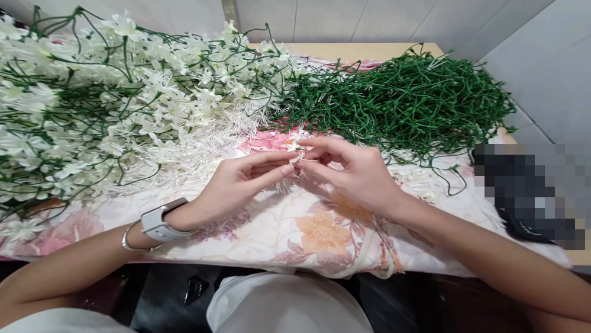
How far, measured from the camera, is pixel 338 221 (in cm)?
25.4

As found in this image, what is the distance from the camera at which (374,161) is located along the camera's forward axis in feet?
0.589

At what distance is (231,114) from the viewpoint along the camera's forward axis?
0.280 m

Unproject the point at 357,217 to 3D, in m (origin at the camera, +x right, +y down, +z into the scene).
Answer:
(0.078, 0.087, 0.259)

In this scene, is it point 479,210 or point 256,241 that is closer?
point 256,241

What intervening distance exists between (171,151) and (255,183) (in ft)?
0.487

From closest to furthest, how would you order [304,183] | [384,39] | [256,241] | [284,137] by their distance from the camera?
[256,241] → [304,183] → [284,137] → [384,39]

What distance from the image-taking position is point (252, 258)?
225 mm

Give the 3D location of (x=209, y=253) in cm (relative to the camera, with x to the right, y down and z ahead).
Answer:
(-10.6, 14.0, 22.1)

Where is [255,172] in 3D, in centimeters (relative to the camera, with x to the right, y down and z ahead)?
(-4.9, 1.0, 21.7)

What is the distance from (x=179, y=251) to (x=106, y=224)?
0.114 metres

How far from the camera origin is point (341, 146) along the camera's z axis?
188 millimetres

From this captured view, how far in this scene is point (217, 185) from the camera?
173 millimetres

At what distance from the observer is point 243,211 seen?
249 millimetres

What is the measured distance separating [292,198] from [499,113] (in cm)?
37.9

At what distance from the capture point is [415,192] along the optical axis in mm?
287

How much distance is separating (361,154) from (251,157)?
0.349 feet

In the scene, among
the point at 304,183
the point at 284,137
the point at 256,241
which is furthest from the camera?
the point at 284,137

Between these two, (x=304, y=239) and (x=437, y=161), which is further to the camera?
(x=437, y=161)

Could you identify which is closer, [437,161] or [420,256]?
[420,256]

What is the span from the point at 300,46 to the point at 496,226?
99.9 cm

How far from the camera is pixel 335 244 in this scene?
0.241 meters

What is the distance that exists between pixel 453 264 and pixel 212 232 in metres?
0.299
